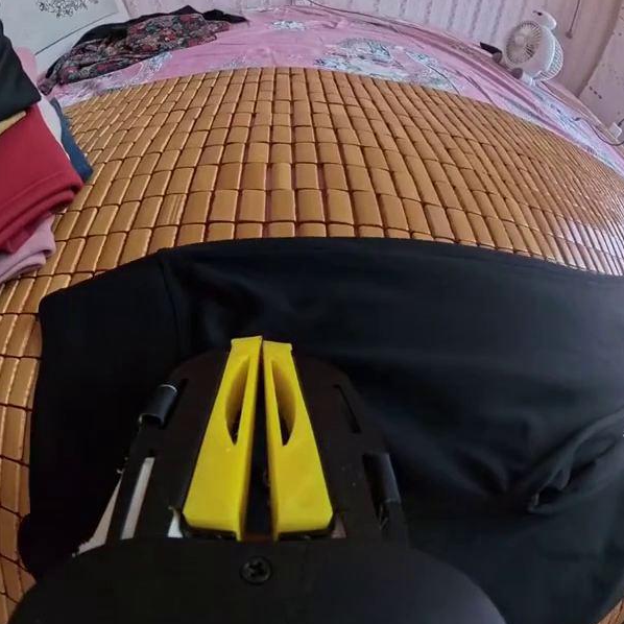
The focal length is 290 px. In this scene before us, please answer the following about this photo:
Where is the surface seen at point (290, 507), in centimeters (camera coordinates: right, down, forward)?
(-0.4, 4.5, 5.9)

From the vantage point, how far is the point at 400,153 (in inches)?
13.98

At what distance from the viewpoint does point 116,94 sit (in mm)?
445

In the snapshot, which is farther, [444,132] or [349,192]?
[444,132]

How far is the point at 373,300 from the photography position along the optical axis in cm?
23.1

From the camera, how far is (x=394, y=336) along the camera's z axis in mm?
217

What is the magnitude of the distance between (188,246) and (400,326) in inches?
7.35

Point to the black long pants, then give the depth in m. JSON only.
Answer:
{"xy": [431, 372], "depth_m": 0.207}

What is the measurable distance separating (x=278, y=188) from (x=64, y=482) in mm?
327

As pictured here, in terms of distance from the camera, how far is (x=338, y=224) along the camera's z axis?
0.899ft

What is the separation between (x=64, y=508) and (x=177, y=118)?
1.664 ft

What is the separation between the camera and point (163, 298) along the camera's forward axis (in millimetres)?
209

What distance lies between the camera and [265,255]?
238mm

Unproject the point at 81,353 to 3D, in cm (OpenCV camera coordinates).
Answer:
(-17.9, 2.9, 18.2)

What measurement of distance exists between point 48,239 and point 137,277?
0.428ft

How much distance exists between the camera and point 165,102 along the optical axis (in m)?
0.403

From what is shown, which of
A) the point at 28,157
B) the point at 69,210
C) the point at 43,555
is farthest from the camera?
the point at 69,210

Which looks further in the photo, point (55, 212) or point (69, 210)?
point (69, 210)
